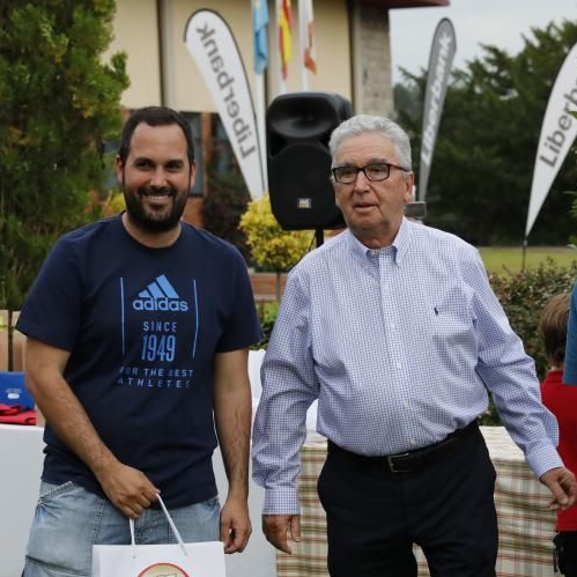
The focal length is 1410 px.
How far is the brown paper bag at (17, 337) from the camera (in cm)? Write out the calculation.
Endpoints: (18, 310), (18, 371)
True size ≈ 30.2 cm
Apparent size = 371 − 310 = 61 px
Depth = focal length × true size / apparent size = 1410 × 30.2 / 61 = 698.1 cm
